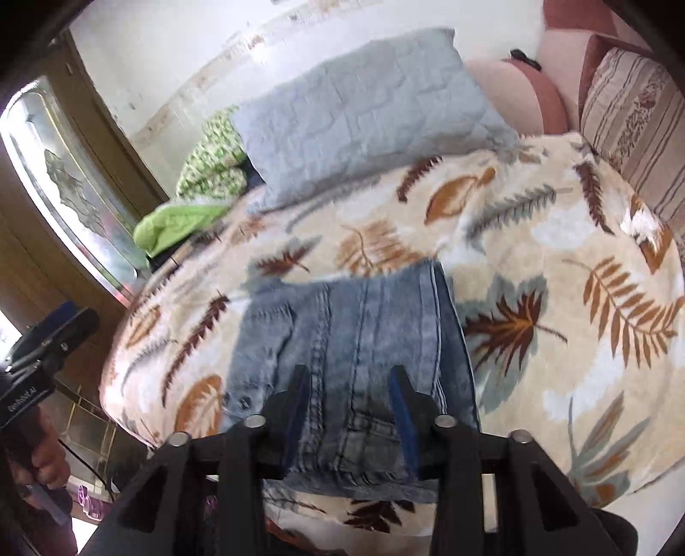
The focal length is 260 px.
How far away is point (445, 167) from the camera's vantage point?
45.7 centimetres

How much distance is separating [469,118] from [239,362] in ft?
1.933

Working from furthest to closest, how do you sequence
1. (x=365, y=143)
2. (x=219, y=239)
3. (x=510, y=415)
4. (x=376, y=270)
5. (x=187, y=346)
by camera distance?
(x=219, y=239) > (x=365, y=143) > (x=187, y=346) > (x=376, y=270) > (x=510, y=415)

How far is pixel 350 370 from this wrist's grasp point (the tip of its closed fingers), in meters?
0.084

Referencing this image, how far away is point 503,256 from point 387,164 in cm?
34.3

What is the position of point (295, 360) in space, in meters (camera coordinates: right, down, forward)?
(-0.046, 0.052, 0.226)

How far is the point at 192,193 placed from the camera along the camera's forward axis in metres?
0.662

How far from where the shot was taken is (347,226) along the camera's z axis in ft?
1.460

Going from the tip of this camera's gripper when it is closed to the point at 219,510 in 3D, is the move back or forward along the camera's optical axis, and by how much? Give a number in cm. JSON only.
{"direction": "back", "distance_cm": 8.8}

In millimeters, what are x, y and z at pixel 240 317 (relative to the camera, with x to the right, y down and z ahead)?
(-167, 26, 389)

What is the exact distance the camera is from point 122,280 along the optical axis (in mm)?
883

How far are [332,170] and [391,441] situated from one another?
1.707 feet

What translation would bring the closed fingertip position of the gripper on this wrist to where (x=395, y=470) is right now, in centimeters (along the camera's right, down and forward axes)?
(3.3, 8.2, 2.6)

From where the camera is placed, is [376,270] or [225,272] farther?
[225,272]

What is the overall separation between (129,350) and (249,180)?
607mm

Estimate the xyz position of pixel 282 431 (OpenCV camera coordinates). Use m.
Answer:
(-0.021, 0.042, 0.075)

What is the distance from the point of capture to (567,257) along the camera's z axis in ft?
0.774

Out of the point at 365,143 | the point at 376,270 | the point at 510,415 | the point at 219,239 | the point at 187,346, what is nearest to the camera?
the point at 510,415

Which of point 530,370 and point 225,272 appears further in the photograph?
point 225,272

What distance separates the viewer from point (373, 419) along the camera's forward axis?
0.612 feet

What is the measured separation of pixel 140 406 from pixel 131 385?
3.26 inches

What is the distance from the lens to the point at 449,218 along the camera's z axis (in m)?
0.359

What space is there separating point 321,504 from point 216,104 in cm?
129.9

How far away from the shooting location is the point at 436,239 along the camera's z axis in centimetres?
34.2

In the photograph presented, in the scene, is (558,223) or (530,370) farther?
(558,223)

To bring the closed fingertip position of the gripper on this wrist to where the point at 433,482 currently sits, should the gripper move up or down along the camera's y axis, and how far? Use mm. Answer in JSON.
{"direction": "down", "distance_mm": 95}

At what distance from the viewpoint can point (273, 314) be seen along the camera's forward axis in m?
0.278
